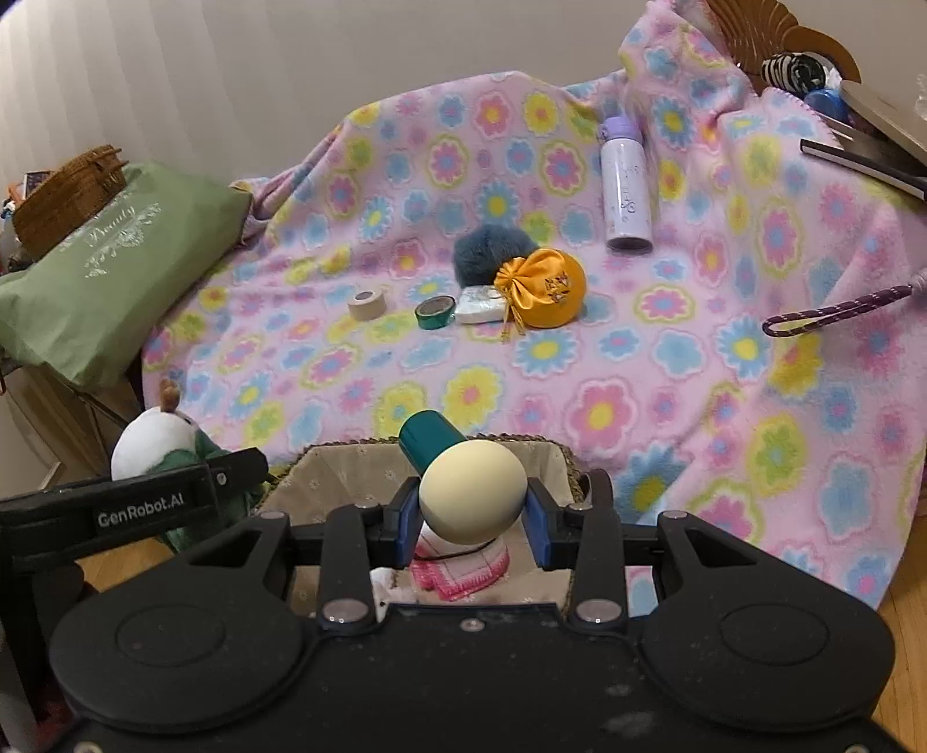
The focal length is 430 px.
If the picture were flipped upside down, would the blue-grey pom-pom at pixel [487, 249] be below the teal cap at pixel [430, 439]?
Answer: yes
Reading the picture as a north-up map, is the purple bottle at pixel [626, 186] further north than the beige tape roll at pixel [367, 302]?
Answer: yes
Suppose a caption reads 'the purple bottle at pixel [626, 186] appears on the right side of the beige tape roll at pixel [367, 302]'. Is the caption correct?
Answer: yes
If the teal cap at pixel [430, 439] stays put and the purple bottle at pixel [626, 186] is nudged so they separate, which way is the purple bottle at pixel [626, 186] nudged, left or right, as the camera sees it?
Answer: right
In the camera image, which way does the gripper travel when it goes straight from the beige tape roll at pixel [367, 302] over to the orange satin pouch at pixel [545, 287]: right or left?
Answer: right
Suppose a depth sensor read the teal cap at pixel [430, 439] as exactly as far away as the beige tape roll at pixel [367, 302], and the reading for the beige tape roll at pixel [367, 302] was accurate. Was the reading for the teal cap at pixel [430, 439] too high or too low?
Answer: too high
